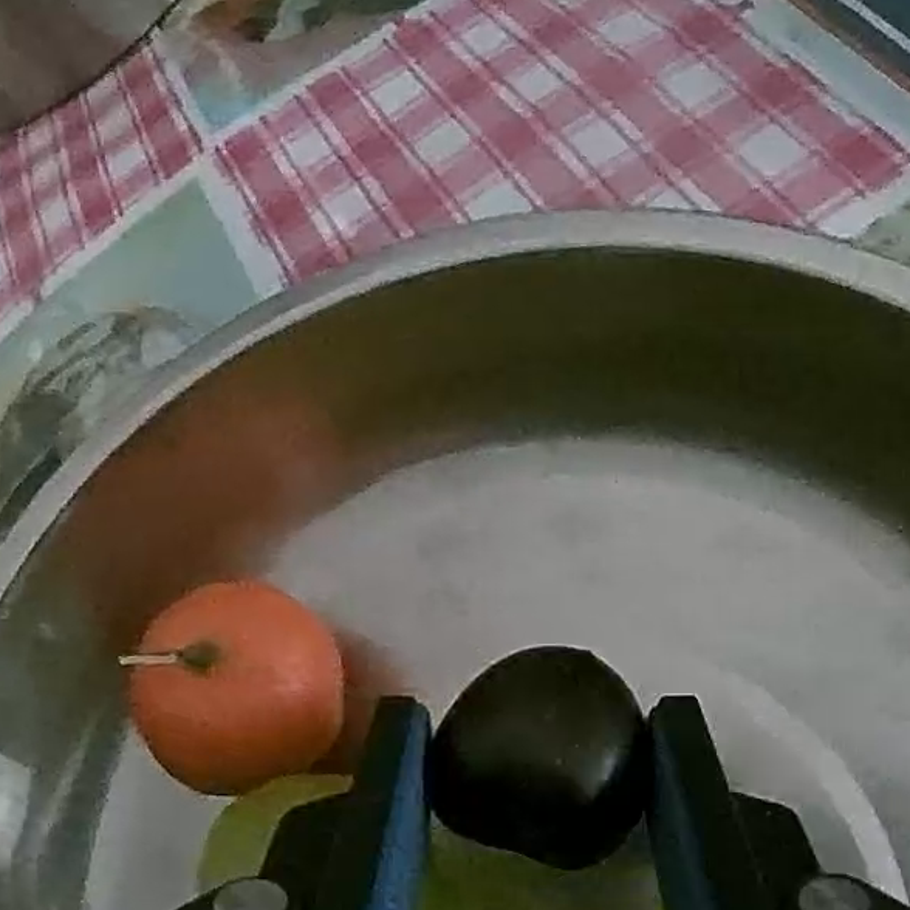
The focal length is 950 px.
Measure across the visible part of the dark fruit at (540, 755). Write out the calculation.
Actual size ≈ 2.8 cm
Endpoints: (540, 647), (540, 864)
Size in the image = 864 − 647 = 217 px
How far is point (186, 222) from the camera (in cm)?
22.2
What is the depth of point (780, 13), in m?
0.195
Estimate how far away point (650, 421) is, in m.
0.156
